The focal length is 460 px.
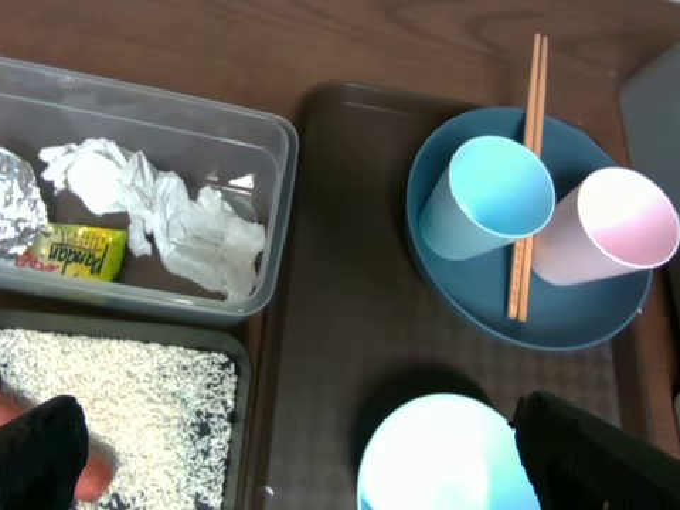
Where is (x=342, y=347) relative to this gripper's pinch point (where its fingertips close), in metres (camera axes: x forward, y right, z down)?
(0.255, 0.011, 0.036)

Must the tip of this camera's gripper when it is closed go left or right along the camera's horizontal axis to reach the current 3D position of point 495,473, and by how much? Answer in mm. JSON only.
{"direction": "right", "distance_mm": 115}

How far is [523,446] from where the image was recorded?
99 millimetres

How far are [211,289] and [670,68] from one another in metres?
0.46

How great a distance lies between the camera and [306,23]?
1.480 ft

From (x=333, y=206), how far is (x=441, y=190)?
0.10 metres

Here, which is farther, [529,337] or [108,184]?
[529,337]

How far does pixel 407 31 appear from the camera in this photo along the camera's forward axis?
0.47m

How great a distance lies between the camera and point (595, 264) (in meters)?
0.34

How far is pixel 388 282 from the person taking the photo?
37.5cm

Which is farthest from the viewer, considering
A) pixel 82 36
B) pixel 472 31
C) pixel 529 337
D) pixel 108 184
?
pixel 472 31

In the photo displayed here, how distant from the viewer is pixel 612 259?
32.3cm

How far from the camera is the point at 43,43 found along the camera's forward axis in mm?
382

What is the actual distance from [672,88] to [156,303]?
1.592 feet

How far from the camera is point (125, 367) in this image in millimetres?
308

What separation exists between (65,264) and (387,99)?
11.99 inches

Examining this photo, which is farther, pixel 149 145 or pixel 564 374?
pixel 564 374

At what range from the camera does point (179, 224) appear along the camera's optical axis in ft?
1.06

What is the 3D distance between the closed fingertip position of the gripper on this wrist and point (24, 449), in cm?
4.8

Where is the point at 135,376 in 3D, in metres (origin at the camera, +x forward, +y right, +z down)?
(0.307, -0.142, 0.084)

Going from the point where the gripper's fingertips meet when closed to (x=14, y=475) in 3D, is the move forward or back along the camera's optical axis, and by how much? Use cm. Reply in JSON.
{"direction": "back", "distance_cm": 2.6}

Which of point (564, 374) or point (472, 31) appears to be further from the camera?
point (472, 31)

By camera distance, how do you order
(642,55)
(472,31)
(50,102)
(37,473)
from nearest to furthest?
(37,473) → (50,102) → (472,31) → (642,55)

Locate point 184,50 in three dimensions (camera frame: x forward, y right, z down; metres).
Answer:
(0.410, -0.143, -0.188)

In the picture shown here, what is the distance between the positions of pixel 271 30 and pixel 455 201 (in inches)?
10.36

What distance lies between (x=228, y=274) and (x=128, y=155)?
0.11 metres

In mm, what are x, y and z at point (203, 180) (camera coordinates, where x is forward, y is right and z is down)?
(350, -107, -58)
